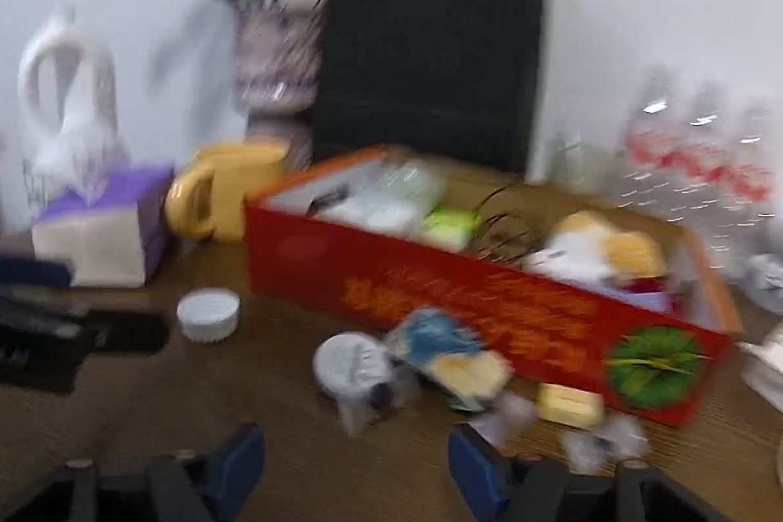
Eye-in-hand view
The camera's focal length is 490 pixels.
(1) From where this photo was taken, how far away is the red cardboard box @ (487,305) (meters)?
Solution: About 0.270 meters
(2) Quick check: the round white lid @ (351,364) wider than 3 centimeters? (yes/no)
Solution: Yes
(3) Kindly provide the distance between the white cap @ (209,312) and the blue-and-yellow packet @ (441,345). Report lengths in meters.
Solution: About 0.144 meters
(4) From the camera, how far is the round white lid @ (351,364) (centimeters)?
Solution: About 26.2 centimeters
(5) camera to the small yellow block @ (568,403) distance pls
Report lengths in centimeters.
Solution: About 24.6 centimeters
